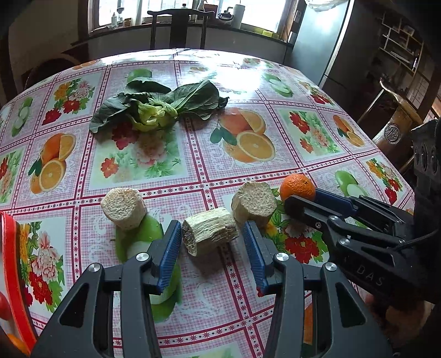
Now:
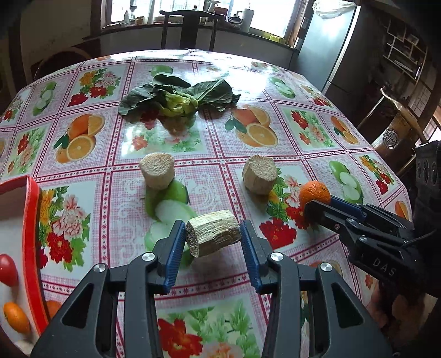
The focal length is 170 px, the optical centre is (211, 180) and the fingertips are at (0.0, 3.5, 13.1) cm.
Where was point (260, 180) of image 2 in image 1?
[255, 217]
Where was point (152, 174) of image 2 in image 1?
[115, 218]
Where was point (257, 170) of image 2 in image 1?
[251, 204]
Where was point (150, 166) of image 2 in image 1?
[112, 208]
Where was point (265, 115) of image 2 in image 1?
[259, 119]
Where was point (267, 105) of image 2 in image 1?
[261, 107]
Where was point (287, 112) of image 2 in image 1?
[285, 114]
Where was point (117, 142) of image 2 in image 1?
[86, 168]
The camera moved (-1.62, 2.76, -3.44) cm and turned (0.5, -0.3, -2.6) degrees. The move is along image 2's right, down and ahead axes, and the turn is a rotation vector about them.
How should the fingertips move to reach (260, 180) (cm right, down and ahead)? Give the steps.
Match in image 1: (255, 217)
Lens distortion: small
Without the rotation = (255, 217) rotated by (-0.5, 0.3, 2.6) degrees = (254, 221)
Disparity in y = 221 - 180 = 41 px
Pixels from centre = 221 - 180 = 41 px
Depth = (focal length * move down - pixels from centre * move ahead) / disparity = (170 * 2.76 - 41 * (-3.44)) / 41 = (469.2 - (-141.04)) / 41 = 610.24 / 41 = 14.9 cm
Right of the camera = (x - centre x) * depth / focal length = (260 - 211) * 14.9 / 170 = 4.3 cm
Down from the camera = (y - centre y) * depth / focal length = (180 - 180) * 14.9 / 170 = 0.0 cm
Offset = (right, down, depth) - fingertips = (4.3, 0.0, 14.9) - (0.0, 3.5, 13.1) = (4.3, -3.5, 1.8) cm
If I closed now, would that point be between the fingertips? no
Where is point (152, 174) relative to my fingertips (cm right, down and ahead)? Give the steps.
Match in image 1: (115, 218)
Lens distortion: too large to triangulate
Estimated depth ~ 13.1 cm
Right of the camera ~ -4.8 cm
Down from the camera ~ -0.5 cm
Offset = (right, down, depth) - fingertips = (-4.8, -0.5, 13.1) - (0.0, 3.5, 13.1) = (-4.8, -4.0, 0.0) cm
If I closed now, would that point be between the fingertips? no
